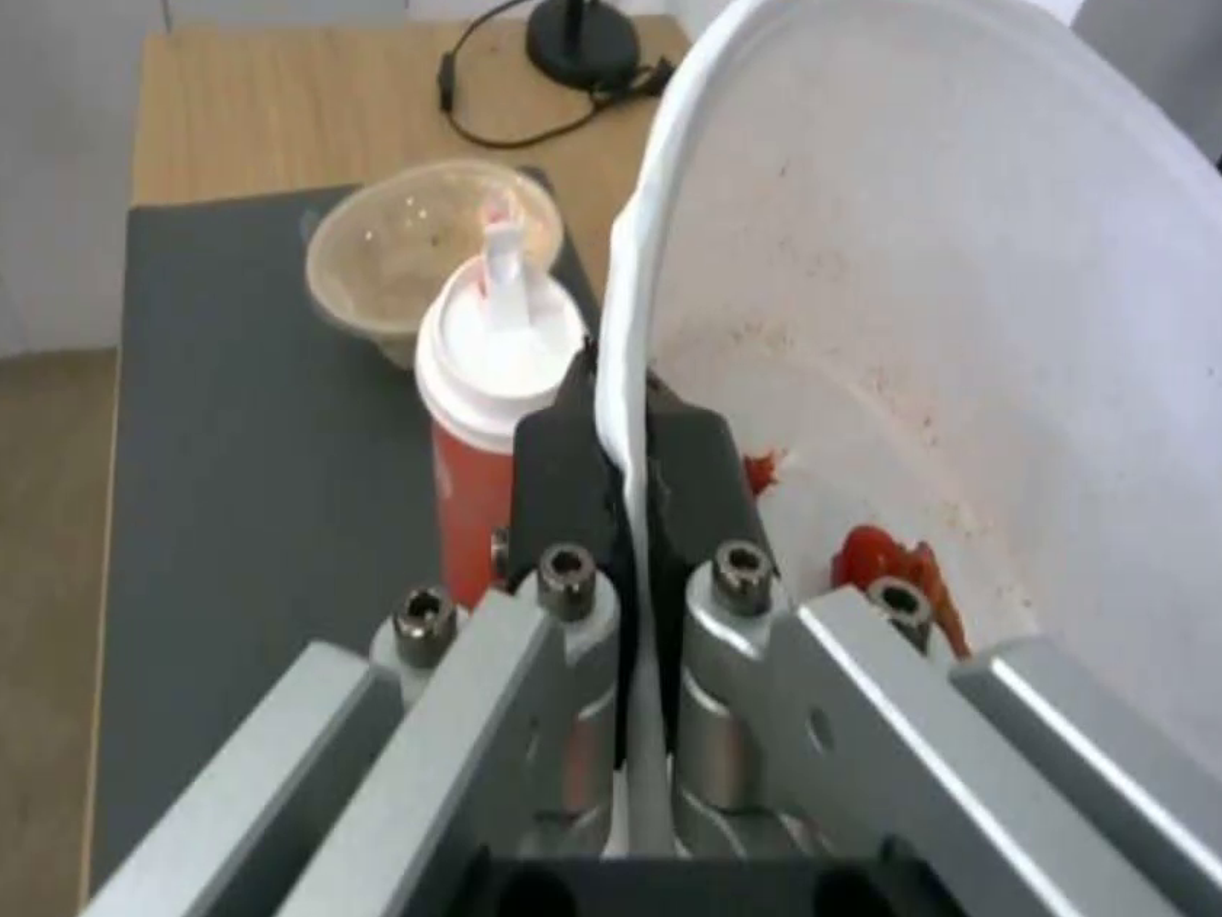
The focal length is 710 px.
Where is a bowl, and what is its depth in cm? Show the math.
Location: (385, 250)
Opposite edges: (327, 318), (527, 178)
Size in pixels = sqrt((527 - 327)^2 + (318 - 178)^2) = 244 px
Actual size: about 20.3 cm
Depth = focal length * actual size / size in pixels = 710 * 20.3 / 244 = 59.1 cm
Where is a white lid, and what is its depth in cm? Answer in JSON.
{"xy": [502, 330], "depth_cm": 34.0}
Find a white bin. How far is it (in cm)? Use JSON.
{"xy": [952, 262], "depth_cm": 19.8}
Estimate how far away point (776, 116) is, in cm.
17.6
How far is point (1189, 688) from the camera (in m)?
0.18
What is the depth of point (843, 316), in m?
0.21
